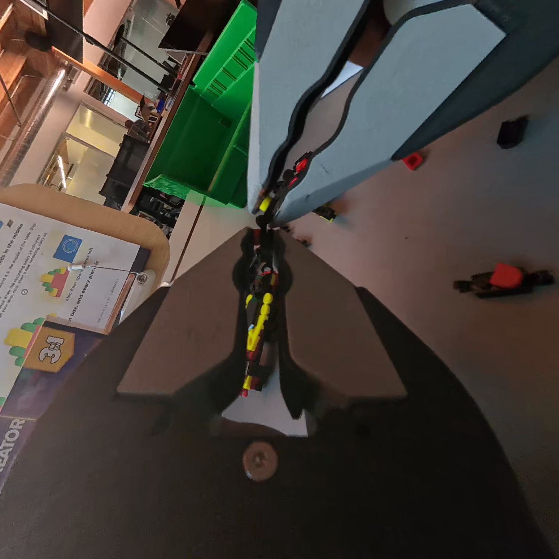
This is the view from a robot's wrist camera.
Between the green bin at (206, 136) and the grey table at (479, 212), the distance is 54.2 cm.
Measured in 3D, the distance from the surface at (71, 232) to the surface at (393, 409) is 40.8 cm.
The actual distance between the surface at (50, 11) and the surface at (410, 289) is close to 261.2 cm.
